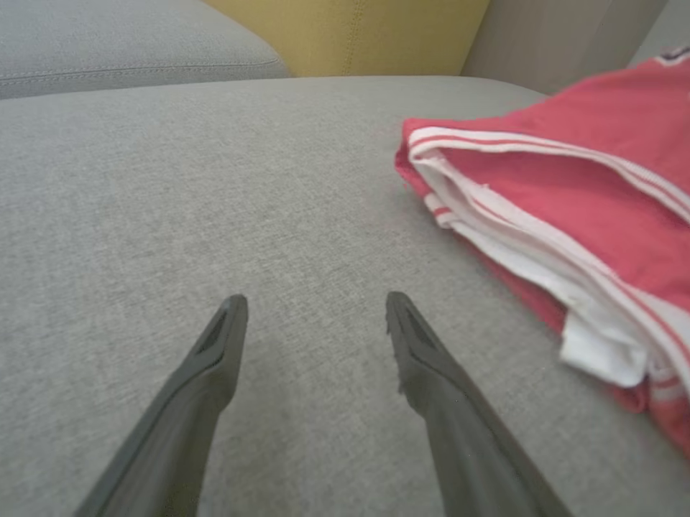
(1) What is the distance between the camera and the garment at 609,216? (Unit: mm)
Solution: 152 mm
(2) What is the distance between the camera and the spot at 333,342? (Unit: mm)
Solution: 115 mm
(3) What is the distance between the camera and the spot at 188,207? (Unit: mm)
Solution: 145 mm
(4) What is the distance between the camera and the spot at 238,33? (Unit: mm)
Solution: 517 mm
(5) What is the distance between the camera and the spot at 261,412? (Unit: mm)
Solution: 94 mm
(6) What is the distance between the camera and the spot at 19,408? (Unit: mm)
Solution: 79 mm
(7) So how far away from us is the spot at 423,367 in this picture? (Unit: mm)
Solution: 77 mm
